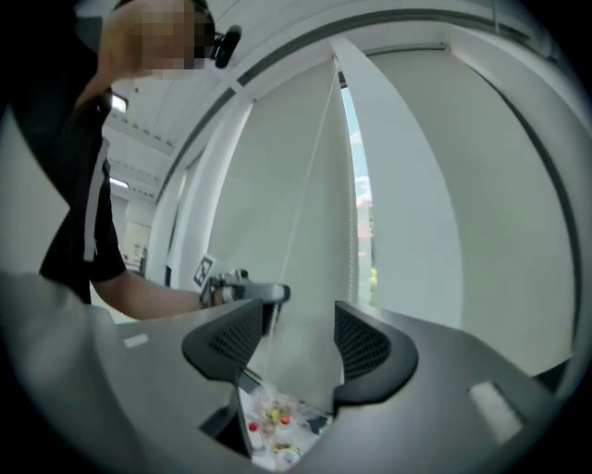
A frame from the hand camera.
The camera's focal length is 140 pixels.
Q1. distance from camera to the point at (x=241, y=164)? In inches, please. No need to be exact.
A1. about 27 in

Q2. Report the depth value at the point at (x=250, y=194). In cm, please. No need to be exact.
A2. about 56 cm

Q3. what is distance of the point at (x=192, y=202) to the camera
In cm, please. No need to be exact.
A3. about 63 cm

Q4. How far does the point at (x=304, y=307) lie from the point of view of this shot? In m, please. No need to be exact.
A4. about 0.32 m

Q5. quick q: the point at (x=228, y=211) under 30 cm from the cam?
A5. no

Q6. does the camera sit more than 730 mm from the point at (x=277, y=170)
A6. no

